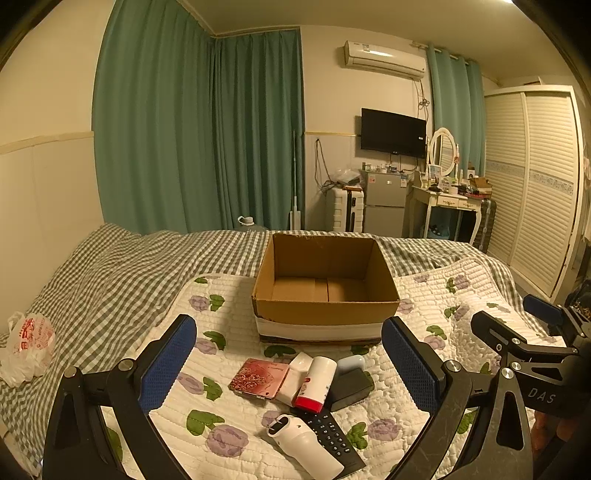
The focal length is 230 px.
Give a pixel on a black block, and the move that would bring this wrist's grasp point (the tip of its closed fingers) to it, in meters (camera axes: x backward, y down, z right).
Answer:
[351, 387], offset (-0.137, 0.153, 0.089)

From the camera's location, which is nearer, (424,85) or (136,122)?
(136,122)

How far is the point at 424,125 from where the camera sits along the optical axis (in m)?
1.79

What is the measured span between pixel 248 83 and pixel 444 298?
2.49m

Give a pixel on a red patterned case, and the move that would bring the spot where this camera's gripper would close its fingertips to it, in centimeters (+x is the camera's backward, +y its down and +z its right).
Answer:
[258, 378], offset (-15.3, 14.2, -3.9)

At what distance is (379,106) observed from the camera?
182.8cm

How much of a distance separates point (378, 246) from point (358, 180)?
1614 millimetres

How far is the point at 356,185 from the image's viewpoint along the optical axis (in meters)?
1.86

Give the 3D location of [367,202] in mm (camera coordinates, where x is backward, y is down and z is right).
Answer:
(-1870, -435, 702)

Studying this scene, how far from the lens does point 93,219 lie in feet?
2.27

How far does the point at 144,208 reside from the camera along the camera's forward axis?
1.15m

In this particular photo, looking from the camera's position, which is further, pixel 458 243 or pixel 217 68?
pixel 217 68

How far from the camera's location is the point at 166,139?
125.1 cm

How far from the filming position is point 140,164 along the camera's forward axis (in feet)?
3.44

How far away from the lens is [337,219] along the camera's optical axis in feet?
6.30

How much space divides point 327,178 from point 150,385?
7.640 feet

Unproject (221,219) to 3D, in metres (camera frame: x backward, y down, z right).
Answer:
(-2.425, -0.370, -0.719)

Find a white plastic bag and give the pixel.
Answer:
(27, 347)

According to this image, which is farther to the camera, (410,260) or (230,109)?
(230,109)

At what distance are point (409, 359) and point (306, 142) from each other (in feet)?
7.60

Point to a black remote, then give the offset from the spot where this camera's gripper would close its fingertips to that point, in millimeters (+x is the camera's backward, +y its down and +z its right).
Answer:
(332, 439), offset (-73, 193, 56)

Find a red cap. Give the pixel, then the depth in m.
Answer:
[309, 404], 0.234 m
